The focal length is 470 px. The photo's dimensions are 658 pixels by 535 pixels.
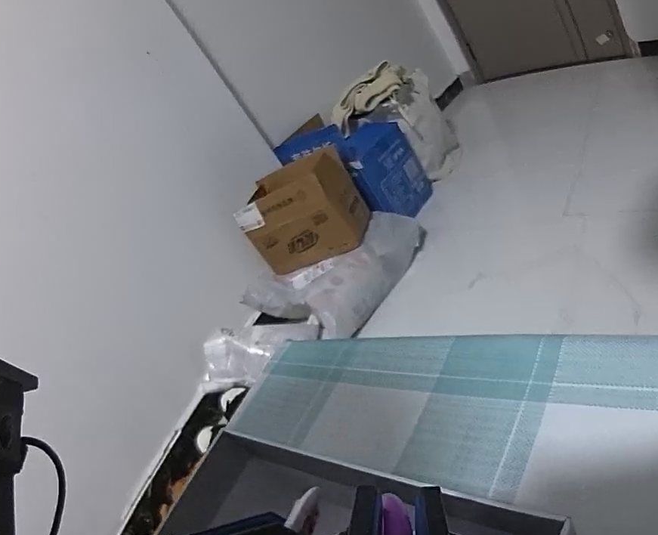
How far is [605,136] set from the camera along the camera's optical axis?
123.8cm

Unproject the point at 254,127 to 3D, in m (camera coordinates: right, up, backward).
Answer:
(-0.227, 0.422, -1.336)

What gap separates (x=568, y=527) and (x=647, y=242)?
0.930 m

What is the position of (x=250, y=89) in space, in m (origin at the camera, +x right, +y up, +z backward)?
(-0.247, 0.547, -1.337)

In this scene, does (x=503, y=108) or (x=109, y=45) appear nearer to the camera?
(x=109, y=45)

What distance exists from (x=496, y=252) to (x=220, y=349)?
0.695m

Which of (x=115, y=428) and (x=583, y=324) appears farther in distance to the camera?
(x=115, y=428)

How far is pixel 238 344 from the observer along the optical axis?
108.4cm

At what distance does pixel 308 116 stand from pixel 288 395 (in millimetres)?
1317

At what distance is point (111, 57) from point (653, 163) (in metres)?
1.411

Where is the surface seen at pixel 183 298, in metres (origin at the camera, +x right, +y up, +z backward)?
(-0.365, -0.065, -1.130)

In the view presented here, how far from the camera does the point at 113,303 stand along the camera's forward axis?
3.289ft

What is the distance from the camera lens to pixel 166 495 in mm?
946

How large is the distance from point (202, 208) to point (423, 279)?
1.956ft

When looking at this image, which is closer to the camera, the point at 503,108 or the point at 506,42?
the point at 503,108

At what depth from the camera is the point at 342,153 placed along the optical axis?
4.061ft

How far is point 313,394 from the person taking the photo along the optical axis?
312 millimetres

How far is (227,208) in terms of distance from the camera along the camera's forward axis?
1246mm

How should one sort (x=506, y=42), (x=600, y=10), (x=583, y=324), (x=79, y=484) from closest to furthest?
(x=583, y=324), (x=79, y=484), (x=600, y=10), (x=506, y=42)

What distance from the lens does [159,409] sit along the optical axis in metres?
1.046

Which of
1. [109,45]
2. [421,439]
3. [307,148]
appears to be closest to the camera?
[421,439]

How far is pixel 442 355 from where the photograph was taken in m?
0.274

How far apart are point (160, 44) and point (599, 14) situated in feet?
6.060
